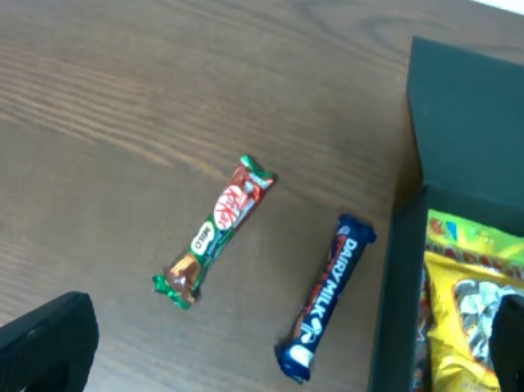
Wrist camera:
The lateral correction needed for the yellow snack packet at (468, 289) is to the right.
Only counting the approach direction, the yellow snack packet at (468, 289) is forward of the fingertip plane by 18.5 cm.
